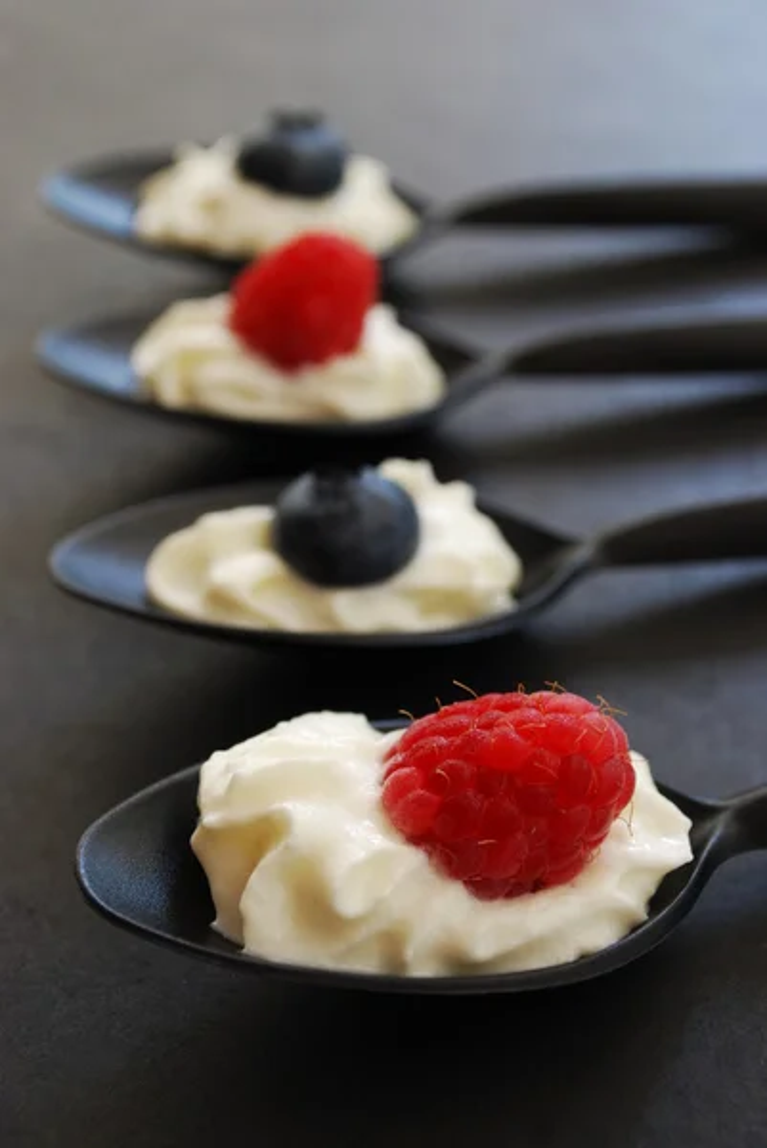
### I need the actual distance from the swirl of cream at column 383, row 884 to the blue blueberry at column 345, row 527, not the on-screen one. Roughly is fine.
My estimate is 2 inches.

### At what distance from the camera does the blue blueberry at column 345, row 527 appear? Roughly is fine.
9 inches or so.

### How far off is the black spoon at column 534, row 205 from whoever took this picture? Roughly is fine.
The camera is 13 inches from the black spoon at column 534, row 205.

### Depth of the spoon bowl at column 146, row 527 from the viewer? Roughly is fine.
Depth: 10 inches.

### Tell me how far into the scene pixel column 328, row 762 sits, measured from the camera. Roughly is fine.
The camera is 8 inches from pixel column 328, row 762.

### Say the depth of the swirl of cream at column 383, row 884. Roughly is fine.
8 inches.

